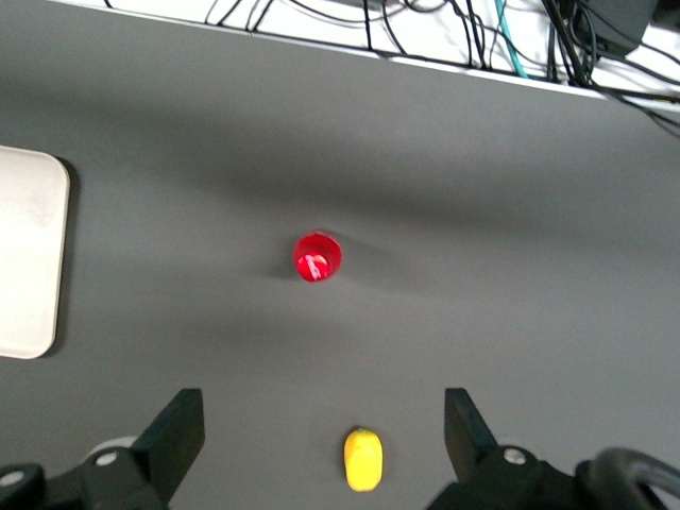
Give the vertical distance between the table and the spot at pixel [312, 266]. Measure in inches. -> 7.1in.
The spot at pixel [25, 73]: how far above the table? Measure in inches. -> 0.0in.
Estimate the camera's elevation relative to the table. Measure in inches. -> 20.8in.
